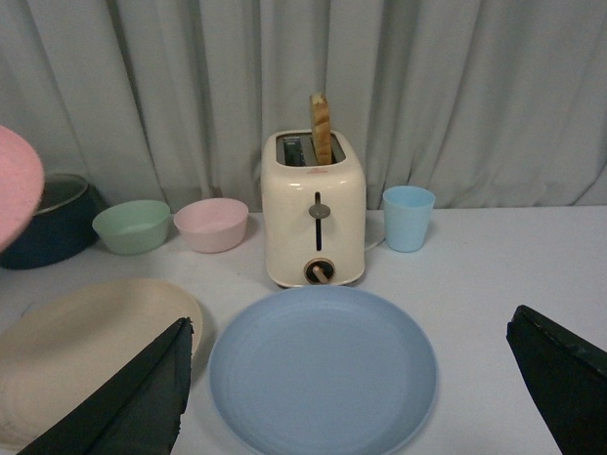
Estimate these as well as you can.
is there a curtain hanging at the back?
yes, there is
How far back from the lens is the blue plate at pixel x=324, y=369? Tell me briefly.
Looks like 39.5 centimeters.
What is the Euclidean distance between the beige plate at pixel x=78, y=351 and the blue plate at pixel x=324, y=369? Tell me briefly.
Estimated: 27.1 centimeters.
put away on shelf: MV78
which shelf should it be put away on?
shelf MV78
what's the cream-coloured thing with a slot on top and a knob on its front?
it's a toaster.
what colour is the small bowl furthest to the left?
the small bowl on the left is light green.
